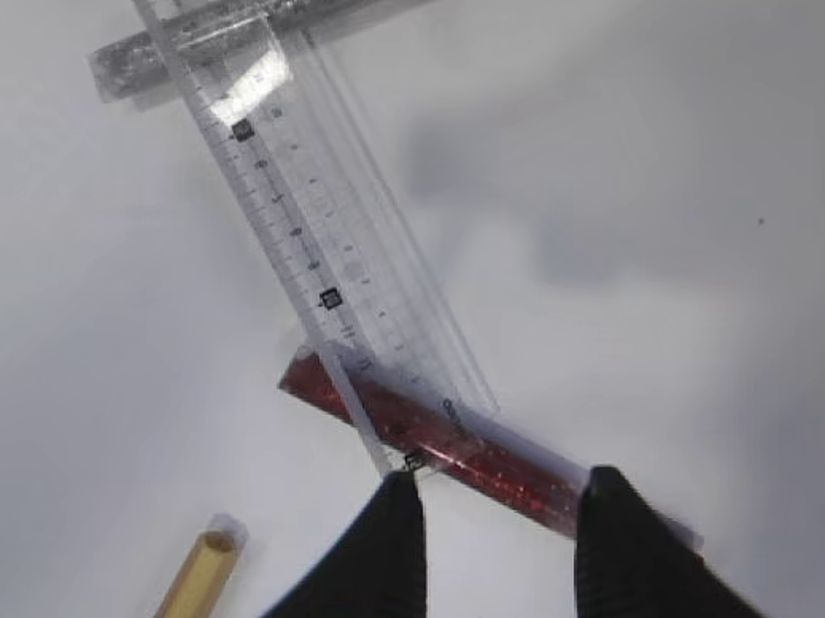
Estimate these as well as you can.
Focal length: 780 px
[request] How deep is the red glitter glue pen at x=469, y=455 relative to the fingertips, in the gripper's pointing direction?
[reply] 8.6 centimeters
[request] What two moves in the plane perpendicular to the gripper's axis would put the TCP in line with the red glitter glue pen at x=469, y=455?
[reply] left: 0.6 centimeters, down: 5.0 centimeters
